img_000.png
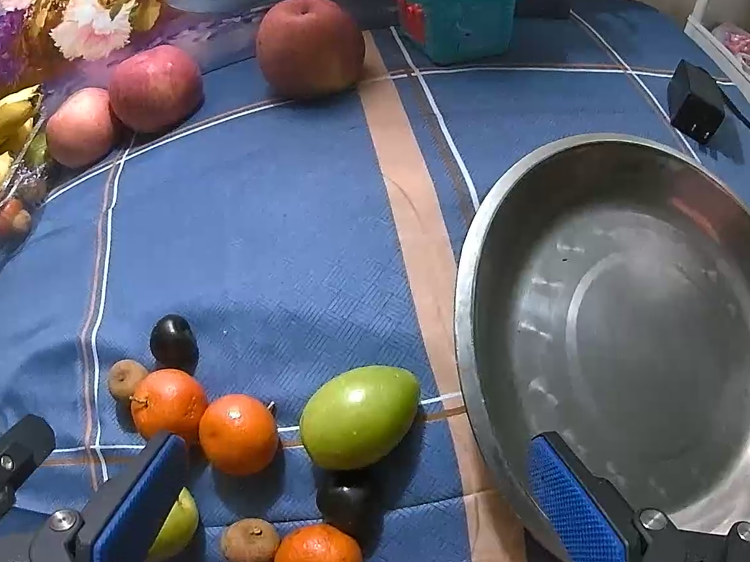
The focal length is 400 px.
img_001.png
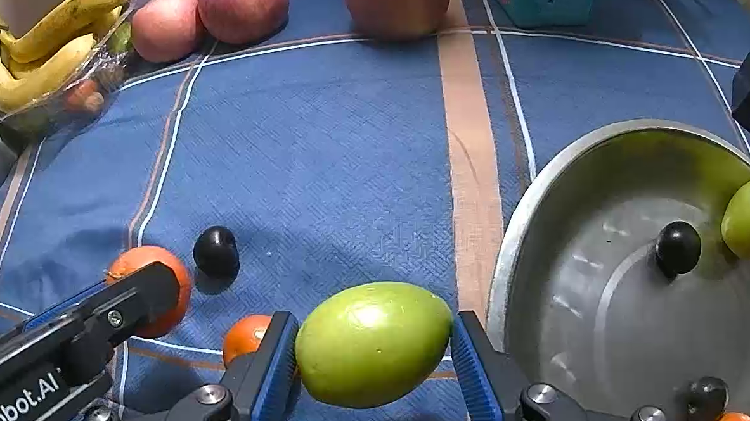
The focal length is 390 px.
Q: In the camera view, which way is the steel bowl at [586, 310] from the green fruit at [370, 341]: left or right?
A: right
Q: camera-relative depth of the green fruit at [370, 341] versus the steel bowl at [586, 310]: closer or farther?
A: closer
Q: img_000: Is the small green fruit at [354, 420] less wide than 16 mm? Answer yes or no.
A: no
